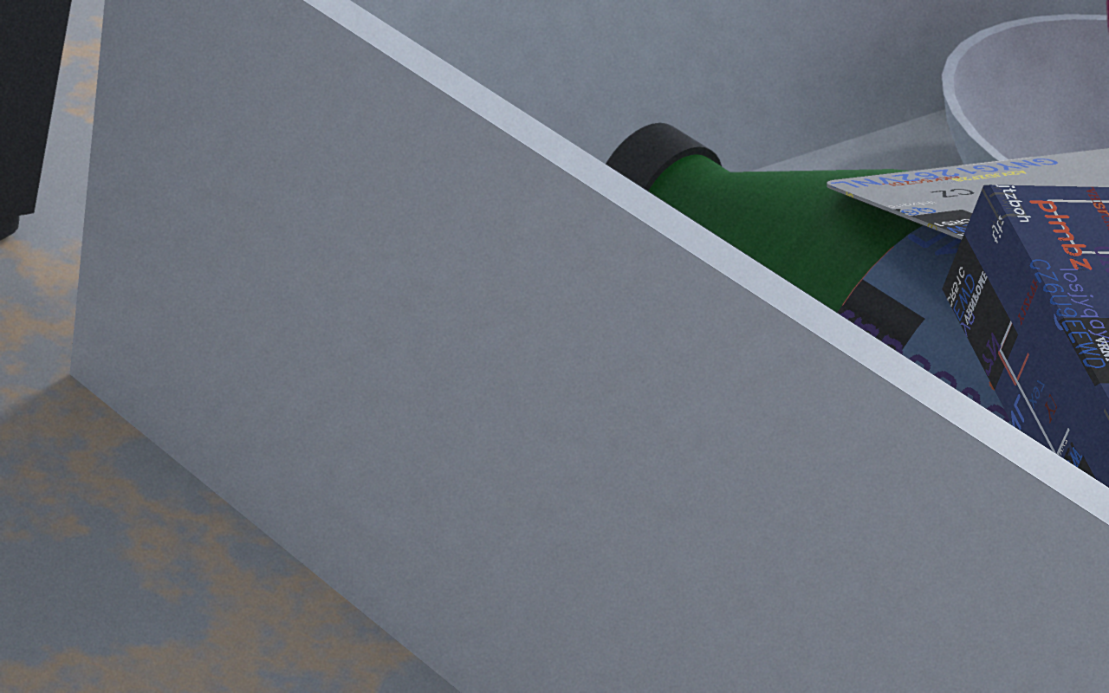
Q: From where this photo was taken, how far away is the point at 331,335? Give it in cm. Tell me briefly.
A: Around 63.0 centimetres.
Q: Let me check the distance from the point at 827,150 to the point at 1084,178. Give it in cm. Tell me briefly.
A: About 17.0 centimetres apart.
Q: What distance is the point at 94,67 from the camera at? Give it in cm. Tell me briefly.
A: Estimated at 83.3 centimetres.
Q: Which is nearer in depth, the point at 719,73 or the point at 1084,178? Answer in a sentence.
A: That's the point at 1084,178.
